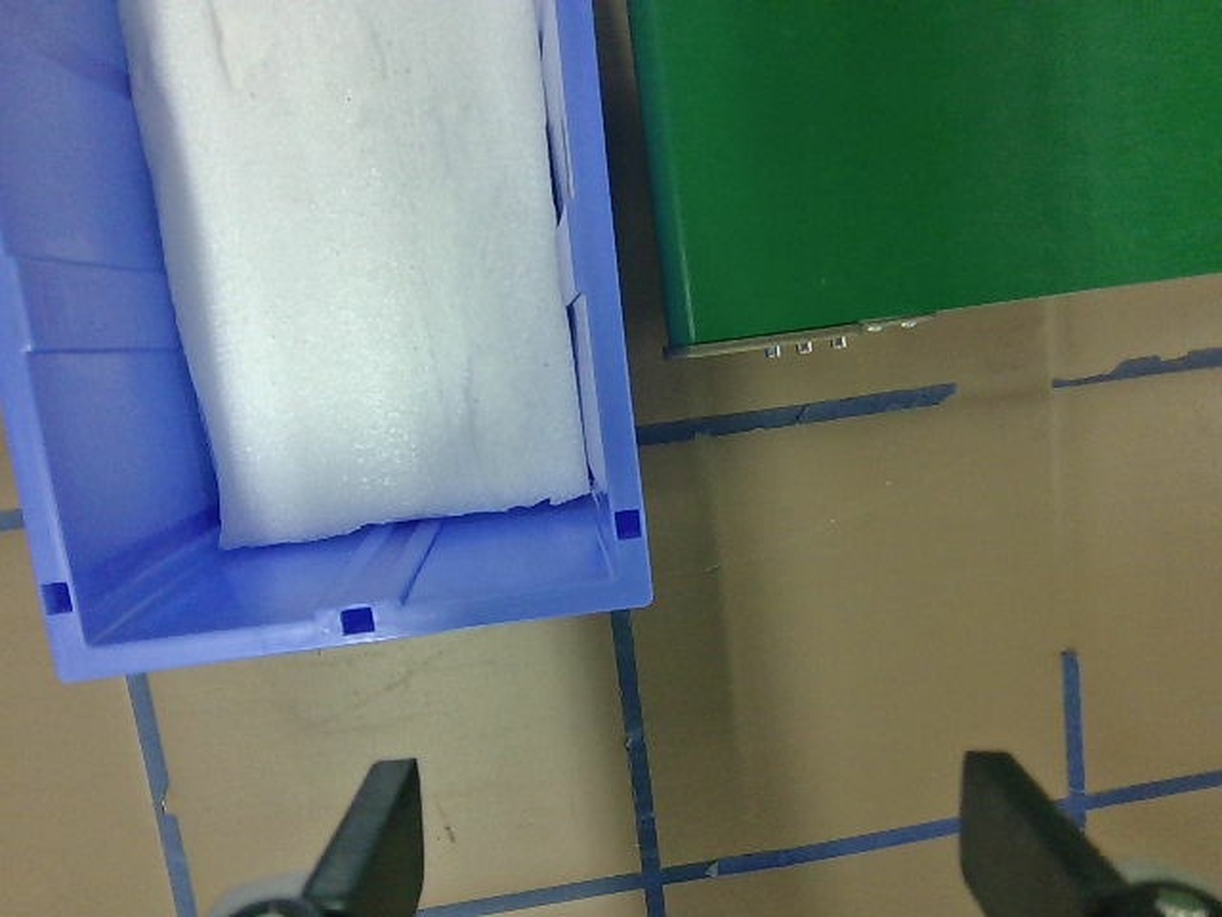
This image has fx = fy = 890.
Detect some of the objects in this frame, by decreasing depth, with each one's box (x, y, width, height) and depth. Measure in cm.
- white foam sheet: [120, 0, 468, 546], 38.0 cm
- green board: [630, 0, 592, 353], 35.7 cm
- blue plastic bin: [0, 0, 651, 680], 32.2 cm

